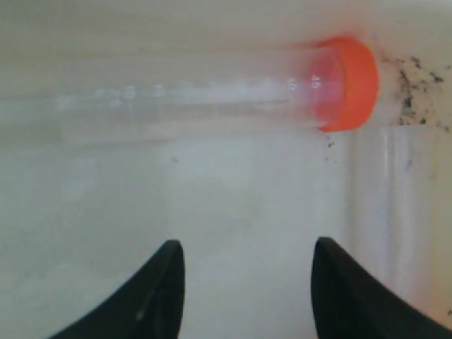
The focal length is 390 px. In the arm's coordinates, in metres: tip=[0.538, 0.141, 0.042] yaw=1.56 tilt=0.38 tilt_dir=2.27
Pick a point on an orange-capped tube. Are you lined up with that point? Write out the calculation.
Orange-capped tube: at (237, 95)
Where the gripper would land: (221, 235)
Offset right in the image: about 0.004 m
Offset up in the image: about 0.055 m
Image right, in the arm's axes = (cos(yaw), sin(yaw)) = (cos(1.56), sin(1.56)) = (0.011, 1.000)
Image up, in the arm's axes = (-sin(yaw), cos(yaw)) = (-1.000, 0.011)
Move = offset right * image right + offset up * image up = 0.004 * (0.011, 1.000) + 0.055 * (-1.000, 0.011) = (-0.055, 0.005) m
Target = tip + move = (0.538, 0.141) + (-0.055, 0.005) = (0.483, 0.146) m
Length of the move = sqrt((-0.055)^2 + 0.005^2) = 0.055 m
Lined up (within 0.02 m)? 0.055 >= 0.02, so no
